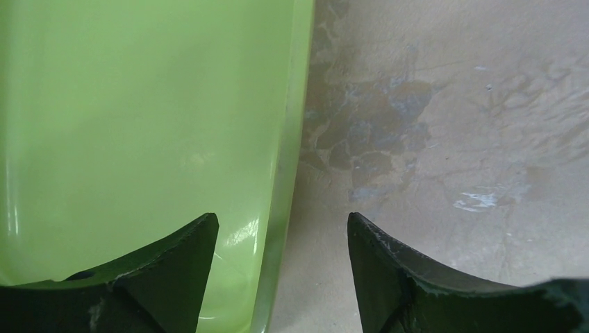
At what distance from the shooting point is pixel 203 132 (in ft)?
0.729

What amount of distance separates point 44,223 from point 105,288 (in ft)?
0.875

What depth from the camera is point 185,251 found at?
0.102 metres

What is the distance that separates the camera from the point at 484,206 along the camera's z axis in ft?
0.624

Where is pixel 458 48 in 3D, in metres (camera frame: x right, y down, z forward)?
(0.101, -0.076, 0.187)

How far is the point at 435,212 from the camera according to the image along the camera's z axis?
0.644 ft

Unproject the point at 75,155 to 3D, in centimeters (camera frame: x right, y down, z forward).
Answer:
(-18.4, -1.2, 24.4)

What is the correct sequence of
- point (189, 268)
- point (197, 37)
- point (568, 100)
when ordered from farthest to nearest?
point (197, 37) → point (568, 100) → point (189, 268)

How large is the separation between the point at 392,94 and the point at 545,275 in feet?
0.491

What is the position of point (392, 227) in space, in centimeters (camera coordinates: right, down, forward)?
(6.4, 3.9, 20.2)

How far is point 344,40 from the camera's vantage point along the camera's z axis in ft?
0.655

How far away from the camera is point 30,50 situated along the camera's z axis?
0.245 metres

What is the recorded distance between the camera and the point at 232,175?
221mm

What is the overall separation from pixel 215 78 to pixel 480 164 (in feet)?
0.621

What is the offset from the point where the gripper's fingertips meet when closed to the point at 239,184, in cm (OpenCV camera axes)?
(-3.6, -1.3, 7.2)

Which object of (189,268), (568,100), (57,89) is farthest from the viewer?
(57,89)

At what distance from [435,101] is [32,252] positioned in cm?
34.7

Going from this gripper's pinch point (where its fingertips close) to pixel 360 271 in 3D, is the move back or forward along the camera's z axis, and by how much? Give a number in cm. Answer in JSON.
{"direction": "back", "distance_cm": 2.9}

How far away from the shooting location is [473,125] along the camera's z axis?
18.8 cm

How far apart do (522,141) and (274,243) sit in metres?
0.169

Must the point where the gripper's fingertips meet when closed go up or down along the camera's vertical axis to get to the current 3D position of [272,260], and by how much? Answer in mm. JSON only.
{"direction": "down", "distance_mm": 37}

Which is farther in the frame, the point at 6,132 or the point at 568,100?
the point at 6,132

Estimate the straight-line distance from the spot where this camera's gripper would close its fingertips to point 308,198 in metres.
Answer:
0.065

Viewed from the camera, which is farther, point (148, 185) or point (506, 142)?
point (148, 185)

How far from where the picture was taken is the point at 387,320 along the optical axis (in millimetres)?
86

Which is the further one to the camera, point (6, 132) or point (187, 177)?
point (6, 132)

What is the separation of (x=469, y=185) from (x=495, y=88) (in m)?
0.063
